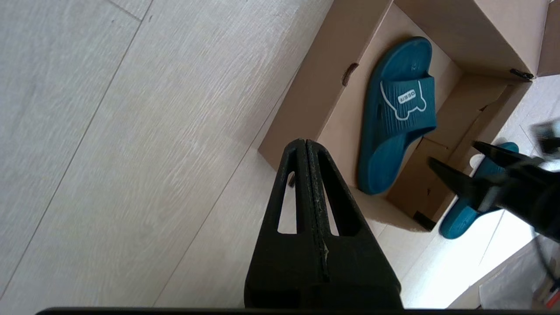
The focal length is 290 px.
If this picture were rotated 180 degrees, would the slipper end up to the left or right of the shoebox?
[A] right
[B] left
A
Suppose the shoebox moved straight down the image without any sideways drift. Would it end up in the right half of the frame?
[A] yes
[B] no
A
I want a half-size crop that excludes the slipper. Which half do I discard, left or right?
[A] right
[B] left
A
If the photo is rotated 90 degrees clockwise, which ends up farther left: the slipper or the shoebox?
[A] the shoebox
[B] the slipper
B
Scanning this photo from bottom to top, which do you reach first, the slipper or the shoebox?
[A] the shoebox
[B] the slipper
B
